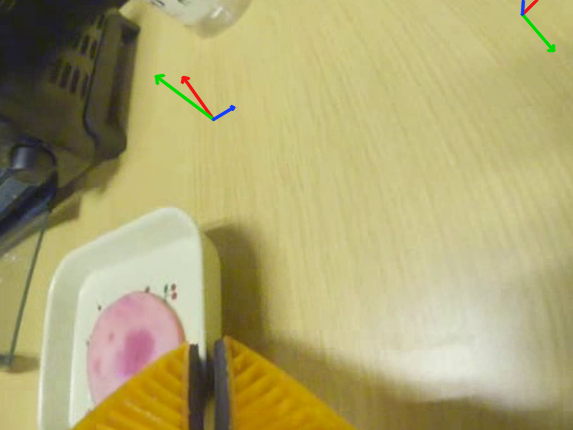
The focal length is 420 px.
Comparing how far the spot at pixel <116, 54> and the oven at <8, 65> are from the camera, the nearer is the oven at <8, 65>.
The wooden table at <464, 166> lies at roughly 6 inches from the camera.
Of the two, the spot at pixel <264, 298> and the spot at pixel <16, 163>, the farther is the spot at pixel <16, 163>.
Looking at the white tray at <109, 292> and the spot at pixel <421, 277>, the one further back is the white tray at <109, 292>.
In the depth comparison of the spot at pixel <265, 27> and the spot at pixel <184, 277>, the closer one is the spot at pixel <184, 277>.
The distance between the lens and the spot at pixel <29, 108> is 9 inches.
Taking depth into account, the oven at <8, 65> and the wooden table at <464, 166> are 12 inches apart.
